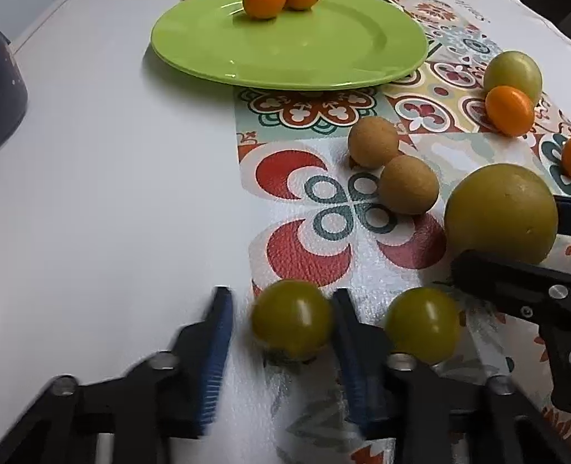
Query: Is the point at (x=329, y=43) more in the foreground than the point at (x=164, y=398)?
Result: no
Query: How far apart, point to point, are the point at (x=88, y=295) and the point at (x=164, y=398)?
Result: approximately 3.2 inches
Query: How far is the point at (x=439, y=393) from where the picture was taken?
Result: approximately 2.7 inches
Query: Please report the distance between the lens and the point at (x=46, y=304).
Result: approximately 4.9 inches
